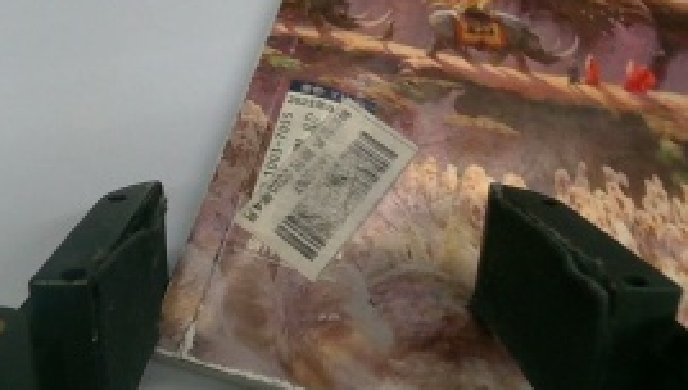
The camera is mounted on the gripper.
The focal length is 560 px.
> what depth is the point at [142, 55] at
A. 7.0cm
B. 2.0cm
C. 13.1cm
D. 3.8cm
C.
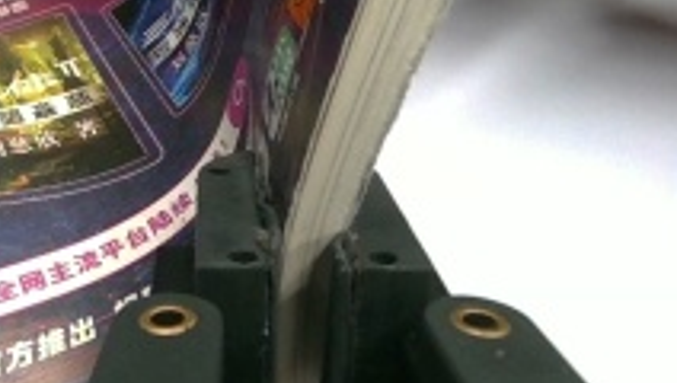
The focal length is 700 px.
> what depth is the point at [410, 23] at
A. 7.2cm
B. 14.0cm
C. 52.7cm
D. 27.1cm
A.
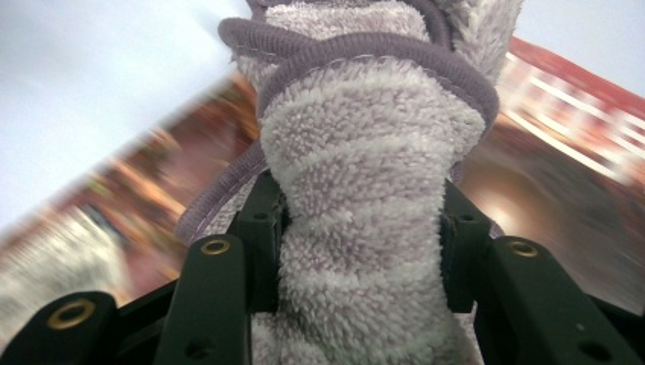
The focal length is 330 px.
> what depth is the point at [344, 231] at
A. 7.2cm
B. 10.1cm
A.
